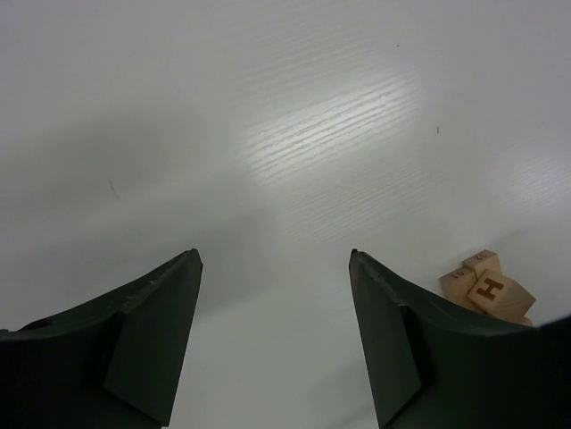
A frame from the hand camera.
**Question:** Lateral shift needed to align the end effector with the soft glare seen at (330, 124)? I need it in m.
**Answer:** 0.039 meters to the right to line up with the soft glare seen at (330, 124).

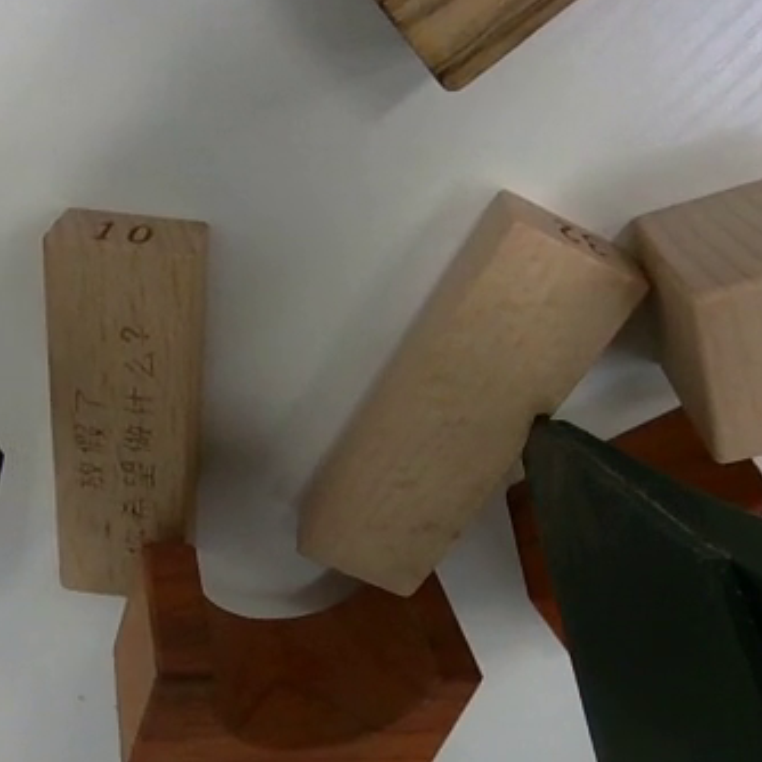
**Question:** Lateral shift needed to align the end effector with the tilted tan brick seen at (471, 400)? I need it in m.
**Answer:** 0.036 meters to the right to line up with the tilted tan brick seen at (471, 400).

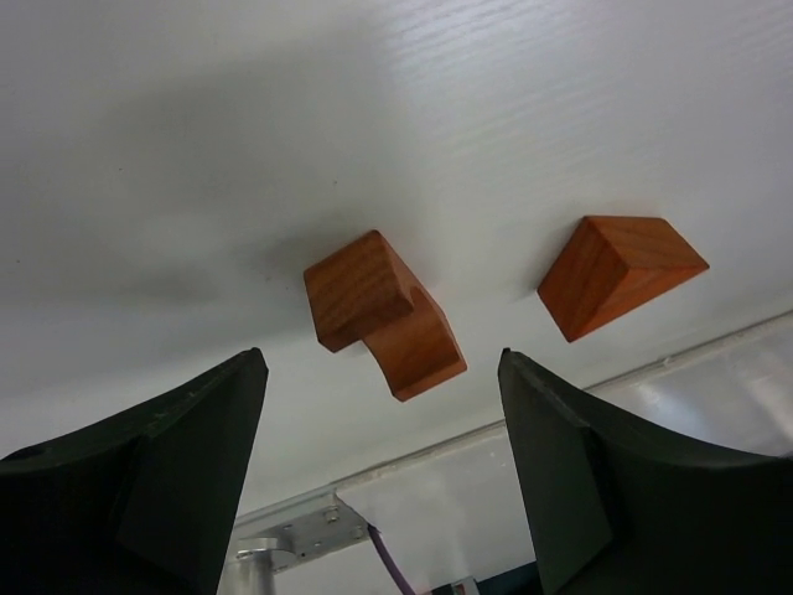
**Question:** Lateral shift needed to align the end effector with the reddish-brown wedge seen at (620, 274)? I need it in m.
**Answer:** 0.083 meters to the right to line up with the reddish-brown wedge seen at (620, 274).

